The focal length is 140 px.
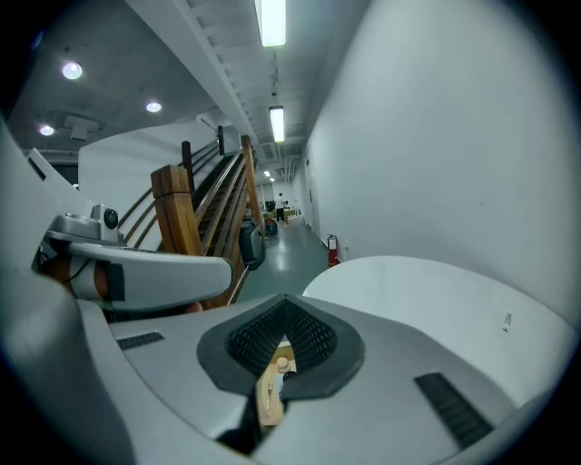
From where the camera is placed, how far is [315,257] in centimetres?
223.8

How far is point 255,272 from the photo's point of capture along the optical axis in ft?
6.604

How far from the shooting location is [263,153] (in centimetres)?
332.6

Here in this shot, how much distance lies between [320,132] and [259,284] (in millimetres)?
2247

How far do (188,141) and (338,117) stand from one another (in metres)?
3.069

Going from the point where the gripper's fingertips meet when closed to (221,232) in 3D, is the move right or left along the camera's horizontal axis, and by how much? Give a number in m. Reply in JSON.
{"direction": "left", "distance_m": 0.637}

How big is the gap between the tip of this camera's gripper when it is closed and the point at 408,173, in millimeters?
808

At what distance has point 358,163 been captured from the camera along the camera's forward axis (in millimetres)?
996

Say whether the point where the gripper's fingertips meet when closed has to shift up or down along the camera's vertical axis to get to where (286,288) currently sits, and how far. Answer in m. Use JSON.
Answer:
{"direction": "down", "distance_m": 0.675}

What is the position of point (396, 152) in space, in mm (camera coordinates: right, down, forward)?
(574, -417, 577)

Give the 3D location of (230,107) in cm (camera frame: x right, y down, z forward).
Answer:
(-78.3, -157.4, 134.5)

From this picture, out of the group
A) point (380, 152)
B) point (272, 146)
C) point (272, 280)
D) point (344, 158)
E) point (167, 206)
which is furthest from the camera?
point (272, 146)

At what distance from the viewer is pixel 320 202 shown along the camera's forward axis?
2337 mm

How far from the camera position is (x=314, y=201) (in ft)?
9.354

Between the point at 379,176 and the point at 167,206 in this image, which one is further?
the point at 379,176

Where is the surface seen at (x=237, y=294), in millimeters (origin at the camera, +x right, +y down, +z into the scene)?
(-629, 780, 1473)

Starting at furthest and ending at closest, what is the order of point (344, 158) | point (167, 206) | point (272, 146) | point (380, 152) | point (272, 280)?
point (272, 146), point (272, 280), point (344, 158), point (380, 152), point (167, 206)

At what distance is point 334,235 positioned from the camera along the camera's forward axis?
178.5 cm

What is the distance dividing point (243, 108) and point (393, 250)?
2.568m

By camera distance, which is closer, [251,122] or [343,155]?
[343,155]

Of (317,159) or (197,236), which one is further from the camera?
(317,159)

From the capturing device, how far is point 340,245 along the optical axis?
1.705m

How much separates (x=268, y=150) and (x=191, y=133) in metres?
1.933

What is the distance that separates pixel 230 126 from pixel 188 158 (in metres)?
3.015

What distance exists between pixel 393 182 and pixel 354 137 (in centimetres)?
55.8

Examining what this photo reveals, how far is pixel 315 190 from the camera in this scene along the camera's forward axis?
2.587 m

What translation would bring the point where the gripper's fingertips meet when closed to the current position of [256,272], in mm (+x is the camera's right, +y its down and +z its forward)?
(-517, 612, 1918)
